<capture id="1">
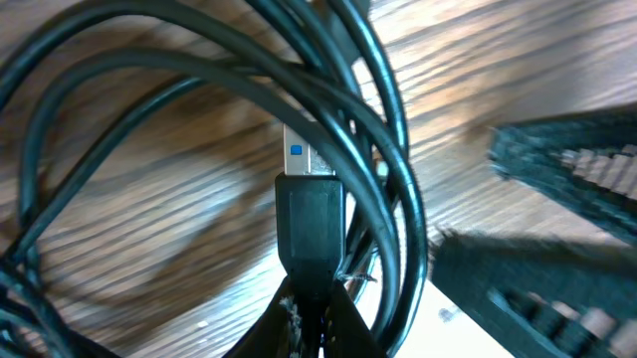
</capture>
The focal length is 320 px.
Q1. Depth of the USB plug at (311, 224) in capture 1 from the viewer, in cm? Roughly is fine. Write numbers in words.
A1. Nine centimetres.

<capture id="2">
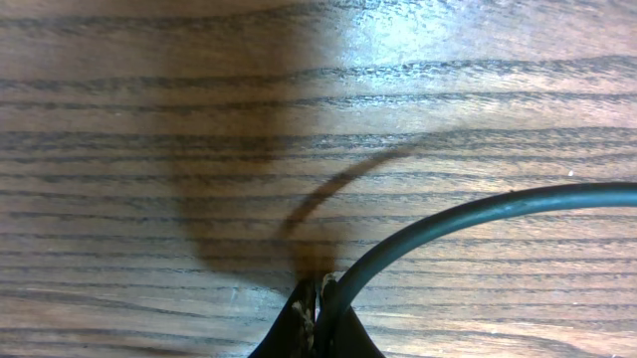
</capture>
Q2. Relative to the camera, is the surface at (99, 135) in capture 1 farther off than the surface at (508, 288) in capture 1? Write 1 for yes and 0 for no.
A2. 1

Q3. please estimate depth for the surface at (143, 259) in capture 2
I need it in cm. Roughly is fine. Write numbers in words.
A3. Nine centimetres.

